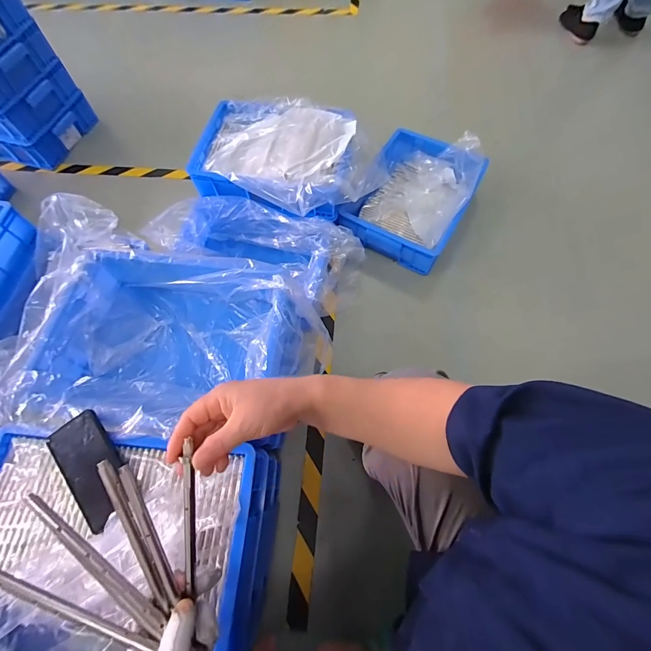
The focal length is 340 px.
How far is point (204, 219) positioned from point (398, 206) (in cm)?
58.2

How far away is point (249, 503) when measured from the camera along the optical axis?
0.470 metres

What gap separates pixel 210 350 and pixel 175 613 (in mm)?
443

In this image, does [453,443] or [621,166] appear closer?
[453,443]

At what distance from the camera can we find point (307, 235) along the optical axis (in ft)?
2.942

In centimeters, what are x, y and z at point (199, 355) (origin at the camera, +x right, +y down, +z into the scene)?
(-24.8, 6.0, 65.8)

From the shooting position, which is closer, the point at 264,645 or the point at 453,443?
the point at 453,443

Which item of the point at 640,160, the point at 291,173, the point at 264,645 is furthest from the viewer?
the point at 640,160

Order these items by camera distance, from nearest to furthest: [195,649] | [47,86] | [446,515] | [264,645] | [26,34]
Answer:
[195,649] < [446,515] < [264,645] < [26,34] < [47,86]

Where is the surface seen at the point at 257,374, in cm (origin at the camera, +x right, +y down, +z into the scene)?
(-11.0, 8.0, 54.4)

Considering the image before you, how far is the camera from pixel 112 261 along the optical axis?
65.1cm

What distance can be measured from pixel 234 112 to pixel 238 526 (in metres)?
1.052

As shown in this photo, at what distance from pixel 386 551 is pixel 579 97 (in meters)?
2.120

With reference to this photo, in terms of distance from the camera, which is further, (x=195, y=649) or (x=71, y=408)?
(x=71, y=408)

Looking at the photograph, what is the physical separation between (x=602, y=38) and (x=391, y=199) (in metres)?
1.404

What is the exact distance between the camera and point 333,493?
0.729 meters

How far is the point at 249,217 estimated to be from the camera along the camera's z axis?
93.5 centimetres

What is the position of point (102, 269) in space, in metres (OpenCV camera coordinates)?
(-0.448, -0.113, 0.674)

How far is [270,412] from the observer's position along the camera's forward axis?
30.1 cm

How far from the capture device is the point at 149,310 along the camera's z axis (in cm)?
70.5

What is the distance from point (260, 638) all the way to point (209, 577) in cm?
46.9

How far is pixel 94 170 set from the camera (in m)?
1.188

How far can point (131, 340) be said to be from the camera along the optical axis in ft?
2.213
